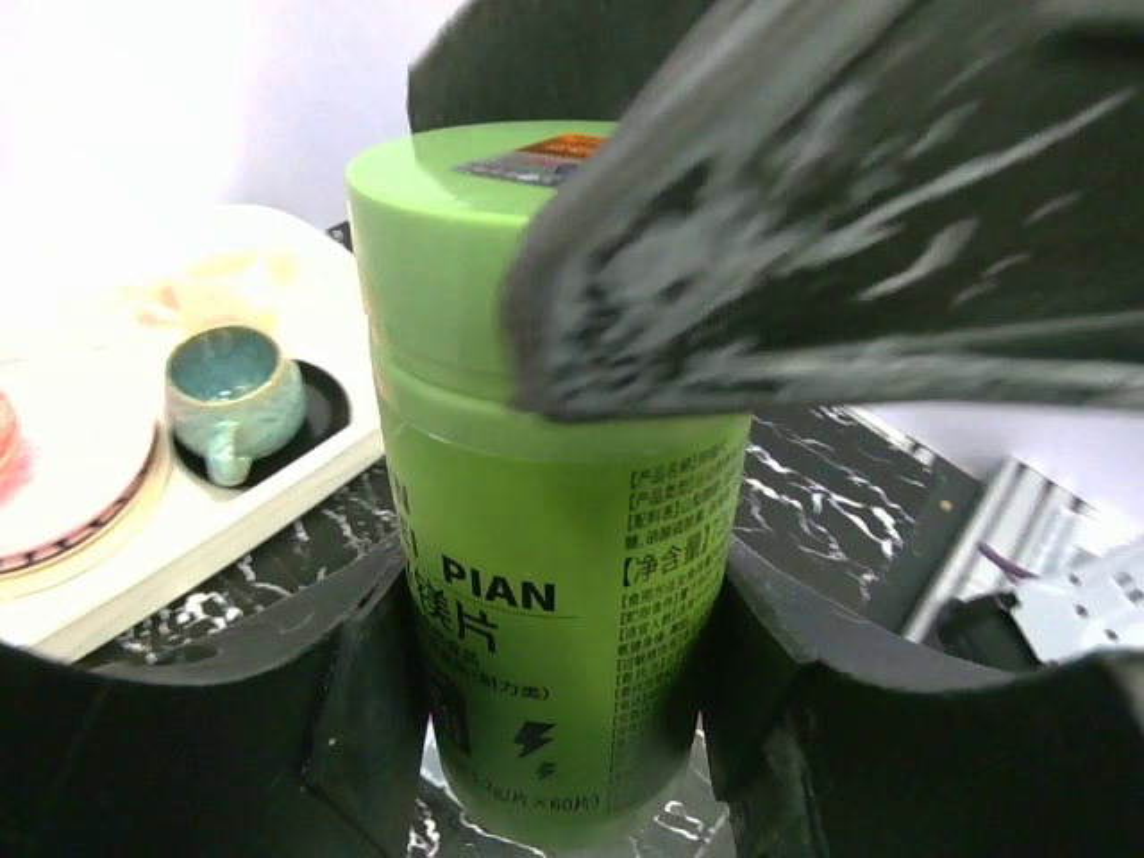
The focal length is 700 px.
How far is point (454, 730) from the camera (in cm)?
11.0
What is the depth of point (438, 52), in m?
0.106
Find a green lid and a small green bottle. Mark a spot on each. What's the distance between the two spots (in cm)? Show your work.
Green lid: pixel (438, 227), depth ≈ 6.4 cm
Small green bottle: pixel (565, 546), depth ≈ 8.4 cm
Gap in the image plane ≈ 3.4 cm
Depth gap = 8.4 - 6.4 = 2.0 cm
Distance = √(gap in the image plane² + depth gap²) = √(3.4² + 2.0²) = 3.9 cm
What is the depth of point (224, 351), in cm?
57.0
